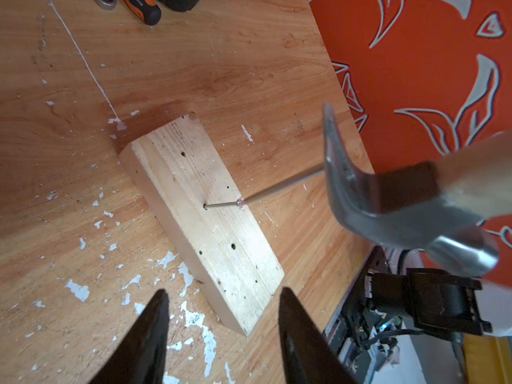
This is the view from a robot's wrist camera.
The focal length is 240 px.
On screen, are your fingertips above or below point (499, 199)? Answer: Below.
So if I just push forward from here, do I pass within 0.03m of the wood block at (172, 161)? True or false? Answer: False.
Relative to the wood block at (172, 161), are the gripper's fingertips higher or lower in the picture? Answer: Lower.
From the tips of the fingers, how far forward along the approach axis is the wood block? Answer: 0.133m.
